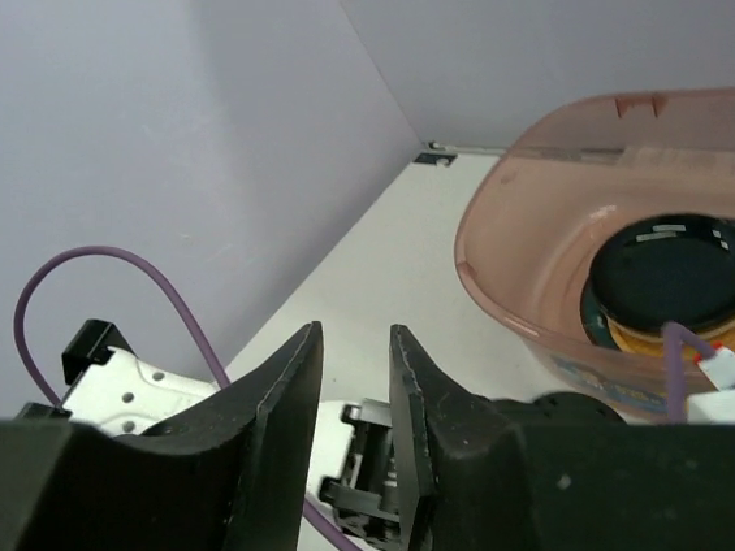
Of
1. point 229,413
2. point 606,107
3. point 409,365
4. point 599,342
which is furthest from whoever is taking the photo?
point 606,107

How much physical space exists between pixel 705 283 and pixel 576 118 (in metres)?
0.253

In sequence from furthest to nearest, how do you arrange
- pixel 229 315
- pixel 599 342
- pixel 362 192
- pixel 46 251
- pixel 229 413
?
pixel 362 192 → pixel 229 315 → pixel 46 251 → pixel 599 342 → pixel 229 413

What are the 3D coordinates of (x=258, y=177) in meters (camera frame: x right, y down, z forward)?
(-0.198, -0.179, 0.930)

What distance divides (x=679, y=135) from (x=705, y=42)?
103 mm

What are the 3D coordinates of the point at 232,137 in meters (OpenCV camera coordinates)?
(-0.234, -0.240, 0.885)

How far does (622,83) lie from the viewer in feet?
2.218

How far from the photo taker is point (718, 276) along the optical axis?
463 millimetres

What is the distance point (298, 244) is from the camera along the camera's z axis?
1.011m

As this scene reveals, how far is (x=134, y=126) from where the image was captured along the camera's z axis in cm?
79.4

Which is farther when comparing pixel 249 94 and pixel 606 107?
pixel 249 94

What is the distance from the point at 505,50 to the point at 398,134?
13.78 inches

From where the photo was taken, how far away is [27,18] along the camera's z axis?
0.686 m

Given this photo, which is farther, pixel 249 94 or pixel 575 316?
pixel 249 94

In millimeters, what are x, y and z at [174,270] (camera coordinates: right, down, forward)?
(-332, -8, 884)

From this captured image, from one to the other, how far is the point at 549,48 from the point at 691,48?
188 mm

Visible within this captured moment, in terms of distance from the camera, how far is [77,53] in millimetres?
728

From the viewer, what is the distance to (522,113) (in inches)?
33.33

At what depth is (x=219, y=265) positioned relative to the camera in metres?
0.928

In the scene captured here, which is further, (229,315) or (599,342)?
(229,315)

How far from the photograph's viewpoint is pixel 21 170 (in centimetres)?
72.3

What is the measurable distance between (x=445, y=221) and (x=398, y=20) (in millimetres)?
358
